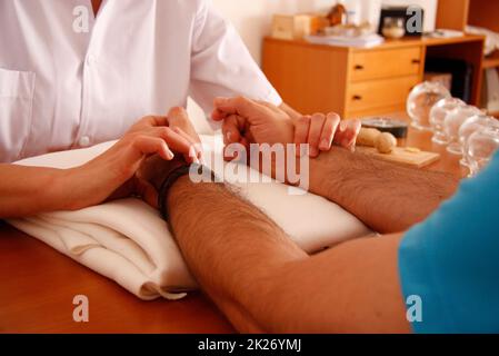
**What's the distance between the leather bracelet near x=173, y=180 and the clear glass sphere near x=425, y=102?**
roughly 0.82 metres

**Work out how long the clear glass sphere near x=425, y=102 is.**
roughly 0.10 metres

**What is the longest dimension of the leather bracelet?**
roughly 0.07 metres

